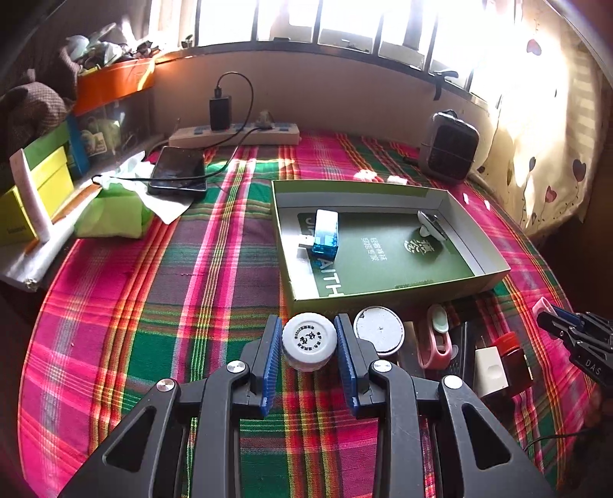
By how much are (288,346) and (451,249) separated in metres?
0.239

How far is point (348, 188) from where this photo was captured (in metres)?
0.256

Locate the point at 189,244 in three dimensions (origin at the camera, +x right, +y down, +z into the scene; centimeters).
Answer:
(-11.3, -1.5, 20.9)

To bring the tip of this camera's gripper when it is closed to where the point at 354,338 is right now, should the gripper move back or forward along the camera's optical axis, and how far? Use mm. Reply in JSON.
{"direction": "back", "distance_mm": 33}

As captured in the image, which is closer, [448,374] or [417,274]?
[448,374]

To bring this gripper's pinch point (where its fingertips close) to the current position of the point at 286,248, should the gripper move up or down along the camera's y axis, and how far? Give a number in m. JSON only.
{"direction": "up", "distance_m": 0.046}

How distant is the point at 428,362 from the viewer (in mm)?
140

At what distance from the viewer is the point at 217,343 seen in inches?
5.86

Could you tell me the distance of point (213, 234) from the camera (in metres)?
0.222

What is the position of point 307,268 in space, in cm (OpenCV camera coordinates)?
(0.2, 0.7, 20.1)

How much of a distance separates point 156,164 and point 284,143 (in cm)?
23.8

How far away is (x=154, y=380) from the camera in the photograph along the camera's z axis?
0.121 m

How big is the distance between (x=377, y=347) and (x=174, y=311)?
0.148m

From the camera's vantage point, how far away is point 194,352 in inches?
5.56

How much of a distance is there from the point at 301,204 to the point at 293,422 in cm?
21.3

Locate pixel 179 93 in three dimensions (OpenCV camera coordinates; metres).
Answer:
(-0.305, -0.404, 0.404)

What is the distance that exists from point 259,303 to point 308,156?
292 mm

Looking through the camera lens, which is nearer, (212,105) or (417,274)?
(417,274)

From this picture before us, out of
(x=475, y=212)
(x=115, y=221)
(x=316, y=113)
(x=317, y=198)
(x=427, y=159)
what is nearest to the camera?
(x=115, y=221)

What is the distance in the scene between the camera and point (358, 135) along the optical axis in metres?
0.520

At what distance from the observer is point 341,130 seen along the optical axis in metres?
0.513

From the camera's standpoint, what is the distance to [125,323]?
5.66 inches

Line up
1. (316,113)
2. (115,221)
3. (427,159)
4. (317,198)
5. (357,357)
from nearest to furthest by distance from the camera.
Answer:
(357,357)
(115,221)
(317,198)
(427,159)
(316,113)

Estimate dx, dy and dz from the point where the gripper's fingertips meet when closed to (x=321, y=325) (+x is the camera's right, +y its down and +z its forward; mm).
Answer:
(8, -3, -19)

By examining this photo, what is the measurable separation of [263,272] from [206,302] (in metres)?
0.054

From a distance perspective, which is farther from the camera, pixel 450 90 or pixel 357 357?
pixel 450 90

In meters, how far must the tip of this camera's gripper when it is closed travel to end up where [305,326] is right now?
0.019
